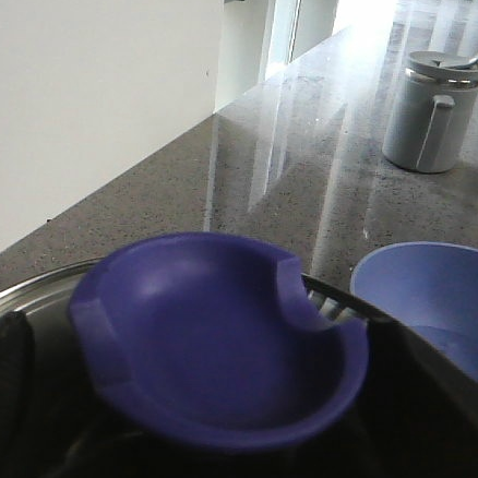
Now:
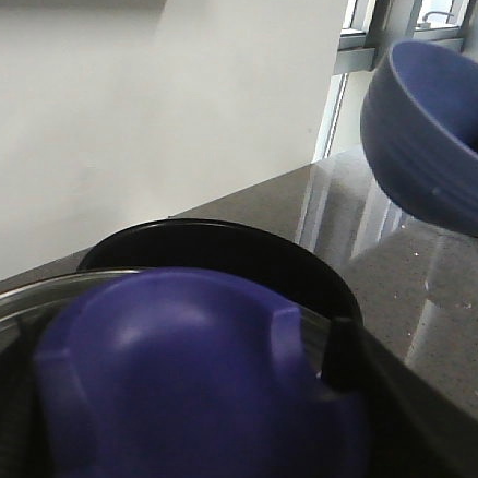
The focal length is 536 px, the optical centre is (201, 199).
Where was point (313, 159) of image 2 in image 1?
[215, 108]
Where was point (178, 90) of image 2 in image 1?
[26, 33]
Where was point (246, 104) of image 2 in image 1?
[127, 46]
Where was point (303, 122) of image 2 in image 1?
[199, 64]
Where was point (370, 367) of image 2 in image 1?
on the gripper
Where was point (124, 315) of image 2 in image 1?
moved
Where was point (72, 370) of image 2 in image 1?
on the gripper
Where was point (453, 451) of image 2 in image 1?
on the gripper
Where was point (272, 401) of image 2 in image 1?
on the gripper
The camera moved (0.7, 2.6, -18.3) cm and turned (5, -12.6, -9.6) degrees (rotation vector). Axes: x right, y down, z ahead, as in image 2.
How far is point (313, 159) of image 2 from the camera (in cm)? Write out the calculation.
In image 1: (215, 108)
Lens distortion: small
Without the rotation = (215, 108) rotated by (-5, 12.6, 9.6) degrees = (346, 167)
Shift in x = 346 - 313 = 33 px
Pixels from centre = 346 - 201 = 145 px
Depth = (focal length * move right - pixels from centre * move ahead) / shift = (536 * 0.7 - 145 * (-18.3)) / 33 = (375.2 - (-2653.5)) / 33 = 3028.7 / 33 = 91.8 cm
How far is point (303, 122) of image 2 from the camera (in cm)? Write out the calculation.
In image 1: (199, 64)
Lens distortion: small
Without the rotation = (199, 64) rotated by (-5, 12.6, 9.6) degrees = (336, 121)
Shift in x = 336 - 303 = 33 px
Pixels from centre = 336 - 201 = 135 px
Depth = (focal length * move right - pixels from centre * move ahead) / shift = (536 * 0.7 - 135 * (-18.3)) / 33 = (375.2 - (-2470.5)) / 33 = 2845.7 / 33 = 86.2 cm
